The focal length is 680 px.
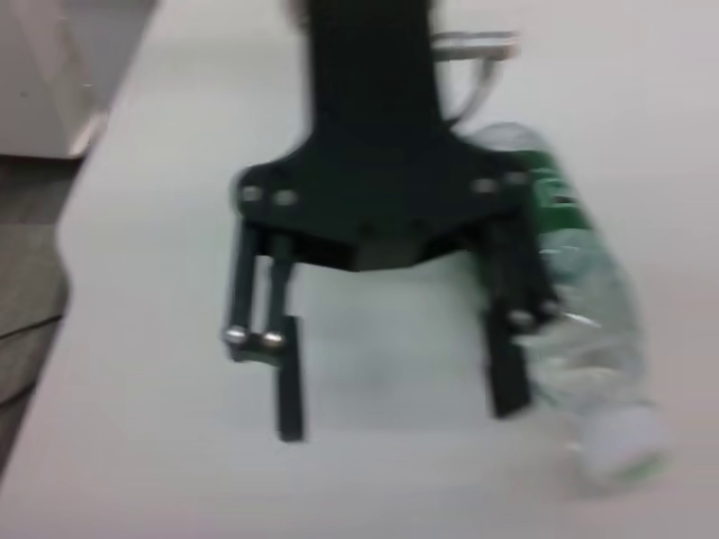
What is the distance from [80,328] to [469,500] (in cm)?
20.2

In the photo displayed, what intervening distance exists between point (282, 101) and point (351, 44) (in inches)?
9.34

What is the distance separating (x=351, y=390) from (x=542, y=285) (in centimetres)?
13.0

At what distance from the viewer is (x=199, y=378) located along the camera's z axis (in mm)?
316

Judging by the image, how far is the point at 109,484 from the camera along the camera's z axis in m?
0.285

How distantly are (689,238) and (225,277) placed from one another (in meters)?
0.246

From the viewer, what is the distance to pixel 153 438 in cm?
29.8

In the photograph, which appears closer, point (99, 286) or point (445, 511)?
point (445, 511)

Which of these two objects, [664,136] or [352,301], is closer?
[352,301]

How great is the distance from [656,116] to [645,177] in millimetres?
60

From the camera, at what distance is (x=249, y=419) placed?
30.2 cm

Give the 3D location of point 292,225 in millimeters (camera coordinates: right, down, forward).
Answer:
(-22, -14, 201)

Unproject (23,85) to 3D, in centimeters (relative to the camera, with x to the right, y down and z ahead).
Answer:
(-69.4, -37.4, 138.6)

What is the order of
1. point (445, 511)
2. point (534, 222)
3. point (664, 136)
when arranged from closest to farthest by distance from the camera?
point (534, 222), point (445, 511), point (664, 136)

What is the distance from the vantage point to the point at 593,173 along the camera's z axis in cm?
40.0

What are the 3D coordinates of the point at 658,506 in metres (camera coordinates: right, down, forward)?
(0.117, 0.094, 0.275)

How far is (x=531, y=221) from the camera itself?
215 millimetres

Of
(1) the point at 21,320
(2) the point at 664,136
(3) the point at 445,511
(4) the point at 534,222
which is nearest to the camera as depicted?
(4) the point at 534,222

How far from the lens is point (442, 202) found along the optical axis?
208 millimetres

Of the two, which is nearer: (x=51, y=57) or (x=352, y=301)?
(x=352, y=301)

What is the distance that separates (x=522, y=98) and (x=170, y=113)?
230mm

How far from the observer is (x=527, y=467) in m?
0.286

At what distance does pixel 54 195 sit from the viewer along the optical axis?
1473 mm
